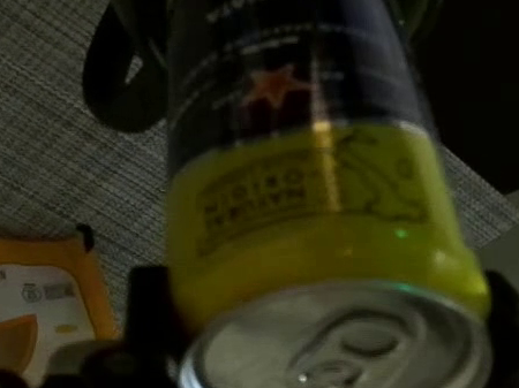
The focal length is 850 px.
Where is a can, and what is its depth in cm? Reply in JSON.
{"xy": [326, 274], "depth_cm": 13.1}
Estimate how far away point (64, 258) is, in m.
0.436
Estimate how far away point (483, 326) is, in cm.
13.7
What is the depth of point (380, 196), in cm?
13.8
